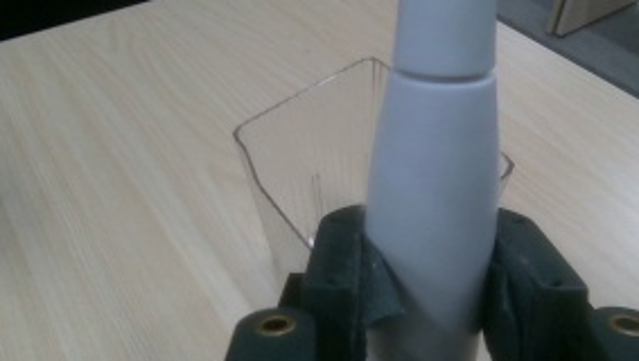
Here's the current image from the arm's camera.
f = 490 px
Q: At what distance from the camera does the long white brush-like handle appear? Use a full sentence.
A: The range from the camera to the long white brush-like handle is 7.9 cm.
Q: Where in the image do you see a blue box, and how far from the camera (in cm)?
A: I can't answer that: there isn't a blue box in the photo.
